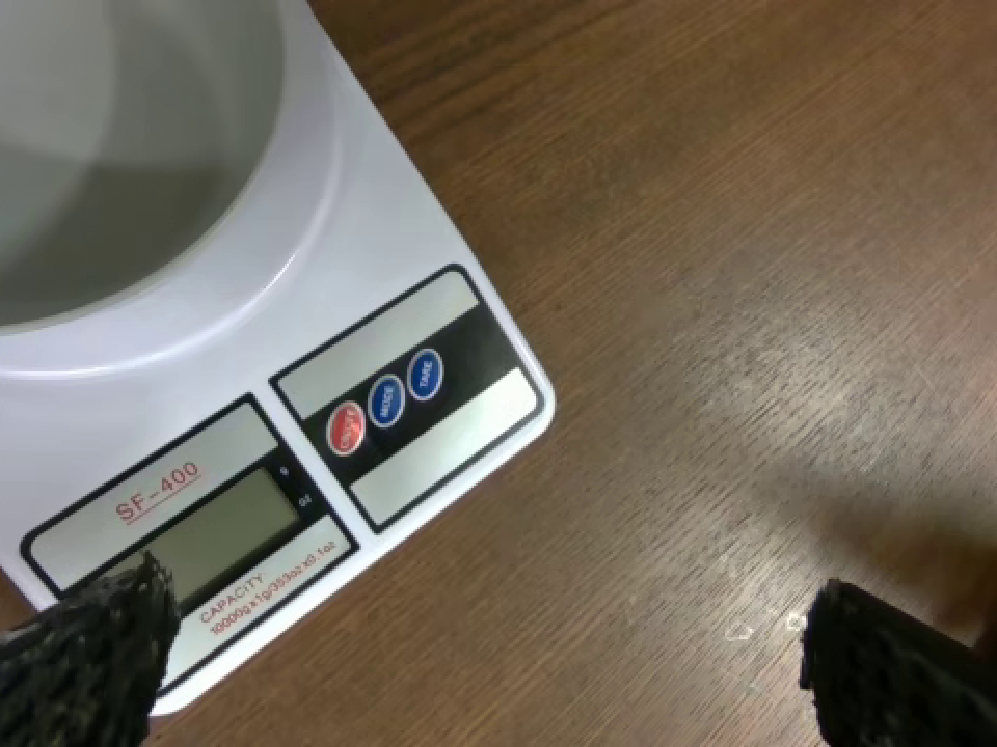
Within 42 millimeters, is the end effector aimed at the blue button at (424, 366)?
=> yes
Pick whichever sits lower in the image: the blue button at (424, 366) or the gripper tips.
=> the gripper tips
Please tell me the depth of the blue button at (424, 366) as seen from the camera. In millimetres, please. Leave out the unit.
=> 208
